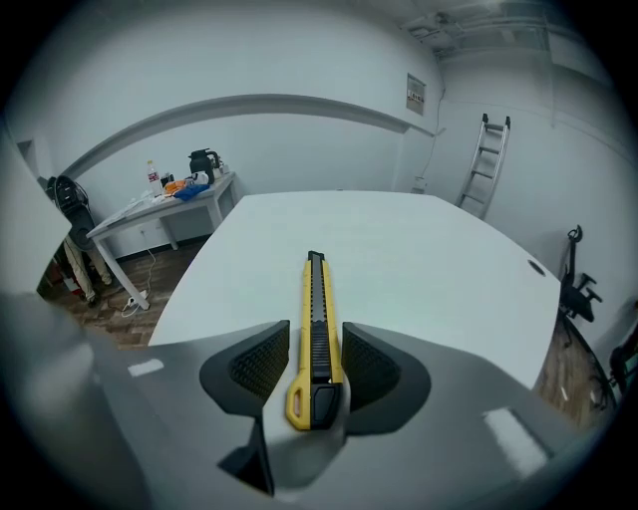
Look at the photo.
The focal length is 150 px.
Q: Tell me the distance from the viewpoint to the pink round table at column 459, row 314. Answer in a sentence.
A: This photo doesn't show any pink round table.
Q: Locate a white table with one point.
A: column 429, row 260
